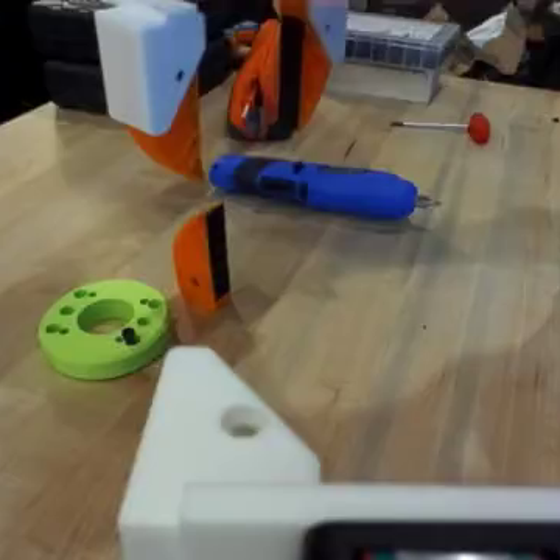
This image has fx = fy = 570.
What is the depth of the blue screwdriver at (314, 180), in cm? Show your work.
True span ≈ 4.8 cm
Edges: (311, 211), (317, 162)
Span in the image = √((317 - 311)² + (211 - 162)²) = 49 px
Distance from the camera = focal length · true span / span in the image = 570 · 4.8 / 49 = 55.8 cm
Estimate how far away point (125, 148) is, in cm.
66.3
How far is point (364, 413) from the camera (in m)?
0.363
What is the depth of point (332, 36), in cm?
36.3
